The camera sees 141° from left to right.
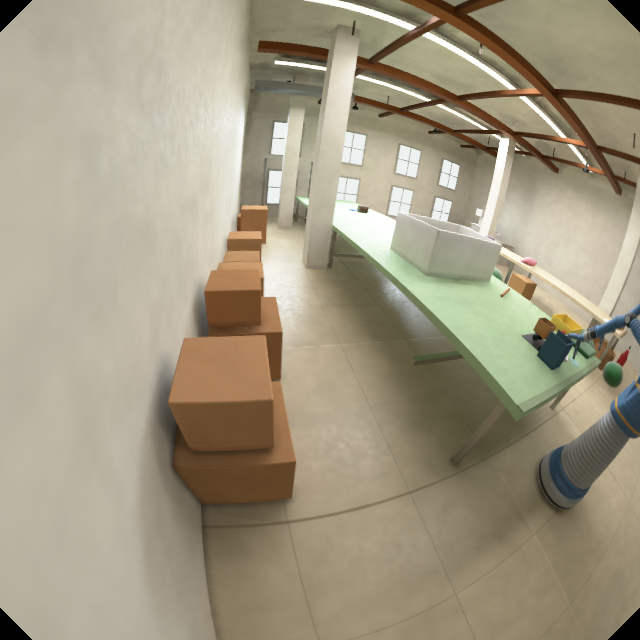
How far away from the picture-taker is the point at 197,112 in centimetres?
112.2

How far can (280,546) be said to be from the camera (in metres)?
1.020

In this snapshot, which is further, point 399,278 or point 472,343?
point 399,278

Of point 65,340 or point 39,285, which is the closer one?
point 39,285

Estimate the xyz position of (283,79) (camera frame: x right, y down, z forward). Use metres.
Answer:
(-0.953, -6.277, 4.653)

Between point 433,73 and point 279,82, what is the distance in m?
3.254

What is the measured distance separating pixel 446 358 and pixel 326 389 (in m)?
1.162

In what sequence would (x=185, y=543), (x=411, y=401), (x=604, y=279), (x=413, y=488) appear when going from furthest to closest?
(x=604, y=279)
(x=411, y=401)
(x=413, y=488)
(x=185, y=543)

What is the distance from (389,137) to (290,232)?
5118mm

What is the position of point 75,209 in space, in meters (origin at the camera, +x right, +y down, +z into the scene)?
(-0.521, -0.236, 0.340)

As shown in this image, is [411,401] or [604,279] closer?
[411,401]

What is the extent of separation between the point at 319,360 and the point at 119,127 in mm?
2252

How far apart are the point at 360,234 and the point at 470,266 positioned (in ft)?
5.442

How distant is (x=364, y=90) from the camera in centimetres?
496.8

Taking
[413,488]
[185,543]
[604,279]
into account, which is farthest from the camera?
[604,279]

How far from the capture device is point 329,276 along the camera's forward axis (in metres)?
4.125

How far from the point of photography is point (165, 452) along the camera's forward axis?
834mm

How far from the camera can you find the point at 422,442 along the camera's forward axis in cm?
171.5

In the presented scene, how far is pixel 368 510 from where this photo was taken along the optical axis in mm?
1257

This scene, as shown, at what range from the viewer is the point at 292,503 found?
126.2cm

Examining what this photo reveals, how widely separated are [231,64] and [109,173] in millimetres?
2784

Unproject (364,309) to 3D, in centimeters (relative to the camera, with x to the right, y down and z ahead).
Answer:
(58.0, -13.7, 334.1)

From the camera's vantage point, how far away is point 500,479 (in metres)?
1.387
